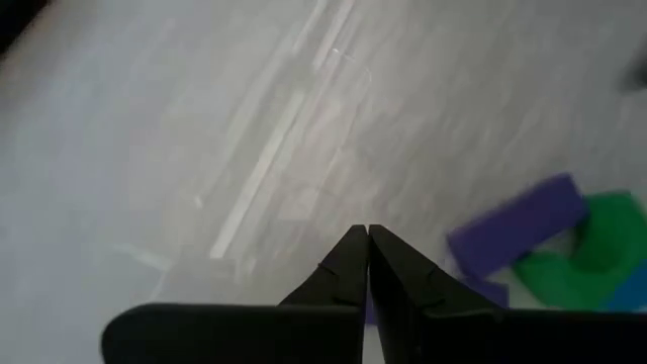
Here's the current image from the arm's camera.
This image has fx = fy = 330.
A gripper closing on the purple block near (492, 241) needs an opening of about 1.1 in.
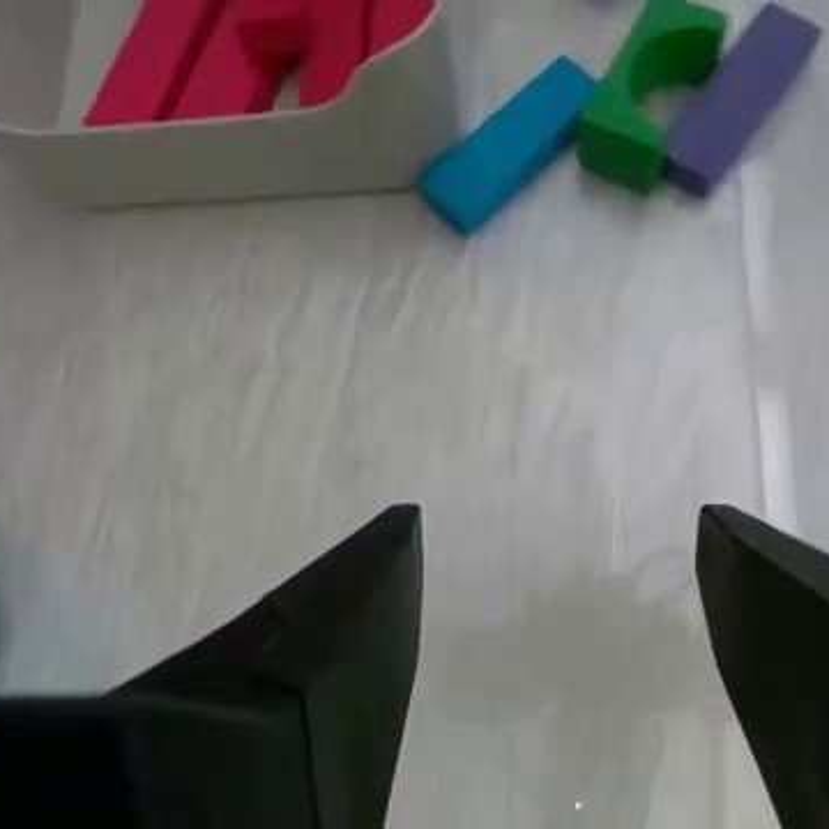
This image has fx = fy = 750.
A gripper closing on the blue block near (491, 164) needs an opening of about 1.1 in.
